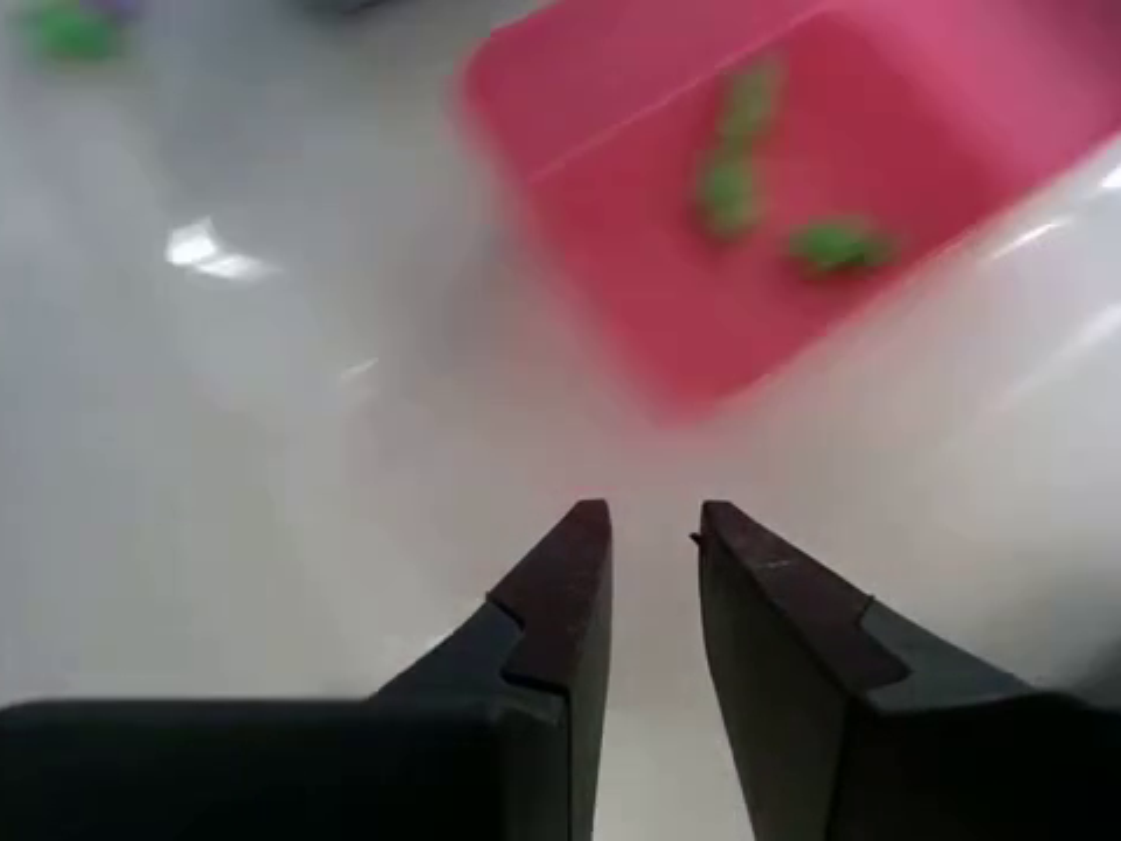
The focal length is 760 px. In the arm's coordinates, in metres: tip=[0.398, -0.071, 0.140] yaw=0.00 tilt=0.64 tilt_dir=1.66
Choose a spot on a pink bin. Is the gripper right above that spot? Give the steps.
Pink bin: at (954, 94)
Going straight down, the gripper lands at: (659, 596)
Offset right in the image ~ 0.113 m
Offset up in the image ~ 0.182 m
Image right, in the arm's axes = (cos(yaw), sin(yaw)) = (cos(0.00), sin(0.00)) = (1.000, 0.000)
Image up, in the arm's axes = (-sin(yaw), cos(yaw)) = (0.000, 1.000)
Move = offset right * image right + offset up * image up = 0.113 * (1.000, 0.000) + 0.182 * (0.000, 1.000) = (0.113, 0.182) m
New position = tip + move = (0.398, -0.071) + (0.113, 0.182) = (0.511, 0.111) m
Length of the move = sqrt(0.113**2 + 0.182**2) = 0.214 m
Lined up (within 0.02 m)? 0.214 >= 0.02, so no
